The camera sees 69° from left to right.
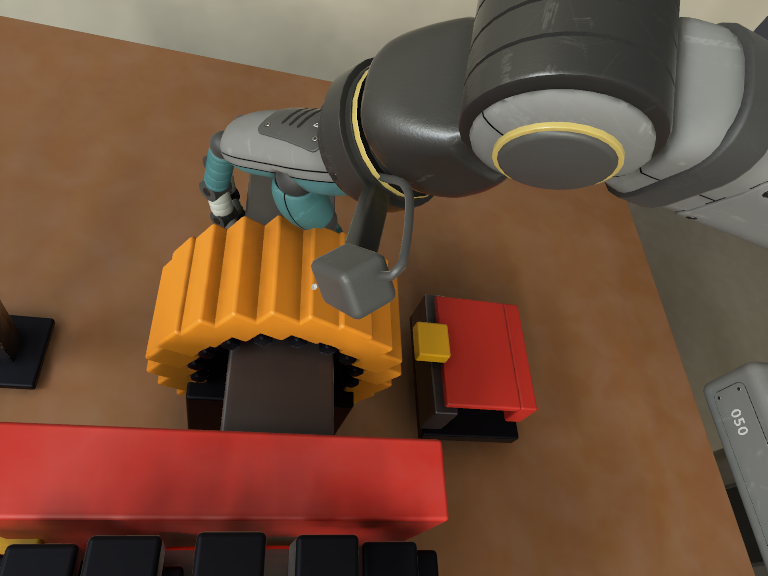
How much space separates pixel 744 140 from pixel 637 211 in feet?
6.643

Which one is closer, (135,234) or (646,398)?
(135,234)

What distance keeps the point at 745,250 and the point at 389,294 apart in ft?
7.578

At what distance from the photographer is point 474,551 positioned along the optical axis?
18.08 inches

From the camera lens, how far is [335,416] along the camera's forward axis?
14.18 inches

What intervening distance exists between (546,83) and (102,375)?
42.4 centimetres

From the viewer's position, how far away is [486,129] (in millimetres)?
171

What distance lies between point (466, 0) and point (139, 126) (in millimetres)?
1019

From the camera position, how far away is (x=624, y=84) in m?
0.148

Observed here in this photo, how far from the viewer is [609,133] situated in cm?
15.9

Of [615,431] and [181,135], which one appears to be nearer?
[615,431]

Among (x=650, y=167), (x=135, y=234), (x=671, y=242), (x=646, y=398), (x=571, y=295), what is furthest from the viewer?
(x=671, y=242)

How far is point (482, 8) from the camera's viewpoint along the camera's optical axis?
0.178m

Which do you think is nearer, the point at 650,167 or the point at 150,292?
the point at 650,167

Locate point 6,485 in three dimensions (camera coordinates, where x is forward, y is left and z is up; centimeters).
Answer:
(20.1, 13.5, -7.1)

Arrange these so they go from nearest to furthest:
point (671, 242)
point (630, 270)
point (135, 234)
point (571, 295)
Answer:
1. point (135, 234)
2. point (571, 295)
3. point (630, 270)
4. point (671, 242)

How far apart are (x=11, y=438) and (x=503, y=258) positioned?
515 millimetres

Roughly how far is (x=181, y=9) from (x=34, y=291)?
1.104 meters

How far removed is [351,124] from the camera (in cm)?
22.1

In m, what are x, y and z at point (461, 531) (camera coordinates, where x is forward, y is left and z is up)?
(0.465, -0.064, -0.202)

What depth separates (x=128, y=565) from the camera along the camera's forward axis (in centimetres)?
17.3

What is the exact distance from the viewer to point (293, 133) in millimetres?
259

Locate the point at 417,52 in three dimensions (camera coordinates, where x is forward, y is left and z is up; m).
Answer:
(0.205, -0.012, 0.086)
